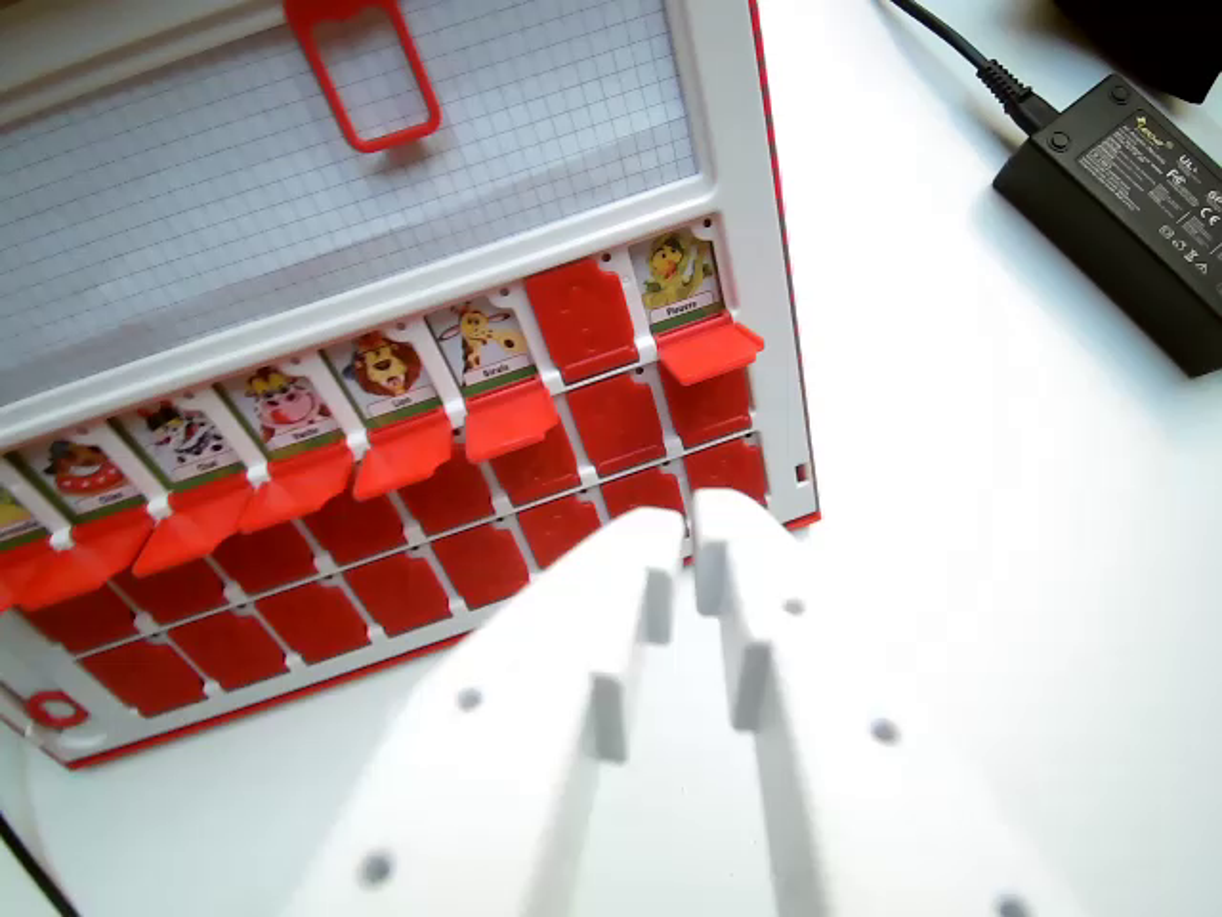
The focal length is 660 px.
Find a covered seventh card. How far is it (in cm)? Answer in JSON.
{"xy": [577, 316], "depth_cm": 19.3}
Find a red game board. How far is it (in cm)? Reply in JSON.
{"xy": [736, 230], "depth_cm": 18.8}
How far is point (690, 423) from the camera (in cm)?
22.1
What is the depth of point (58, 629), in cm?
21.4
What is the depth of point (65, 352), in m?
0.17
